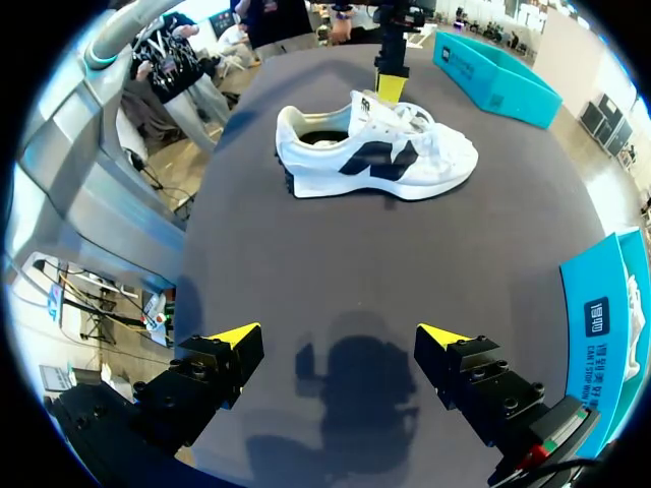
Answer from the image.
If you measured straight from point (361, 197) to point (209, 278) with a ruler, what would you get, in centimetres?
~25.3 cm
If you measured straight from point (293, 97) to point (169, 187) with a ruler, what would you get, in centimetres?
~184.7 cm
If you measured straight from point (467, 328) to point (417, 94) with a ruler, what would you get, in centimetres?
~50.7 cm
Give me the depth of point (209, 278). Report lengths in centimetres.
~27.3 cm
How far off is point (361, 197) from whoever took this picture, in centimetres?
~29.3 cm
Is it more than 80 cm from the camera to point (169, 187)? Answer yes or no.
yes
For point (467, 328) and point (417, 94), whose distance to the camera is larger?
point (417, 94)
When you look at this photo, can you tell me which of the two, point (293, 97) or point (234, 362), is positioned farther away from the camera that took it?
point (293, 97)
